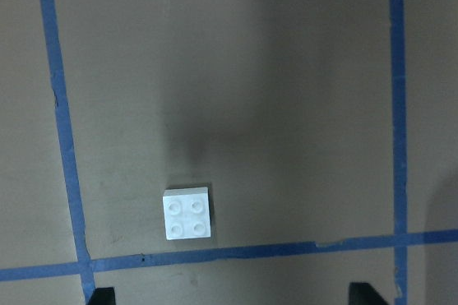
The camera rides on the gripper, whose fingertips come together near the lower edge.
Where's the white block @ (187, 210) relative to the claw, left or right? Left!
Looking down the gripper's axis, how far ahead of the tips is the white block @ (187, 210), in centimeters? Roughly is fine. 11 centimeters along the approach axis.
